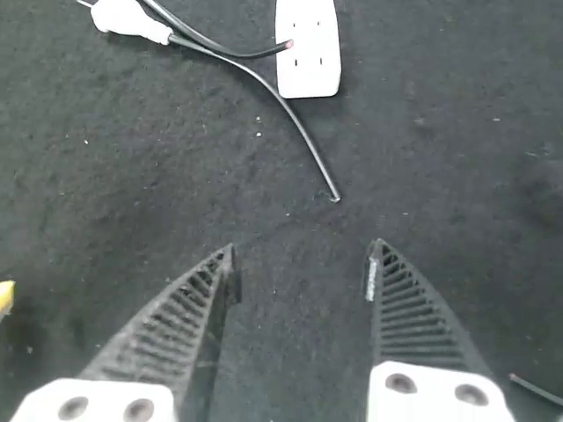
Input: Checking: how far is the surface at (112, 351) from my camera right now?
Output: About 8.8 cm.
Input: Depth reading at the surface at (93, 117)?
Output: About 21.0 cm.
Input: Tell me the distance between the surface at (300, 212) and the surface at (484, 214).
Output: About 8.9 cm.
